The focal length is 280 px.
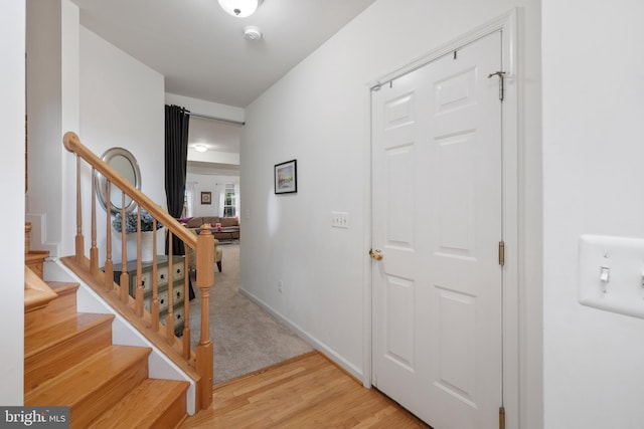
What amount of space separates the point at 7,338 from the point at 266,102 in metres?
3.09

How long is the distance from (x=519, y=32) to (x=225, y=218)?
10127 mm

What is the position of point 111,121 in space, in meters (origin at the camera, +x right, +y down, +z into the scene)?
(-1.87, -0.83, 2.49)

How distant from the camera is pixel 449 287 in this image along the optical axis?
1.42 m

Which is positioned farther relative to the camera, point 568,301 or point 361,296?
point 361,296

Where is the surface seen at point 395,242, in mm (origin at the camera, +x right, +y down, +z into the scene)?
(453, 172, 1712)

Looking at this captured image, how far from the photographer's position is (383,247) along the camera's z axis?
178cm

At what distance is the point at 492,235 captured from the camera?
1254mm

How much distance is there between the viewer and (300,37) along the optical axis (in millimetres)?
2240

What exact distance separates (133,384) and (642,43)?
226 cm

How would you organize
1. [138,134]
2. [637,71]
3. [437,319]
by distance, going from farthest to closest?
1. [138,134]
2. [437,319]
3. [637,71]

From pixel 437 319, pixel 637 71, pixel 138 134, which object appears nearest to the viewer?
pixel 637 71

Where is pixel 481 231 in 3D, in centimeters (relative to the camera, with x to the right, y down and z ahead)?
(74, 8, 129)

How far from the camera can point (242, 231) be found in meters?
3.81

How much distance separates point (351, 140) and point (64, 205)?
2.04m

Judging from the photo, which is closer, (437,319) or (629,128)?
(629,128)

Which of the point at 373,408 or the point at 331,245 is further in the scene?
the point at 331,245

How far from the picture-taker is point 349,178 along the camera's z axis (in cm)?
204

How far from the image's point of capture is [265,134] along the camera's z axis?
325 cm

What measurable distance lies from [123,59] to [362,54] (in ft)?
7.24

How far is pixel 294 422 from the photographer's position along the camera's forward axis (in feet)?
5.17

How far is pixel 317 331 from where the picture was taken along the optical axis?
7.91 ft

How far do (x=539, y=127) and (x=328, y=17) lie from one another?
1.62m
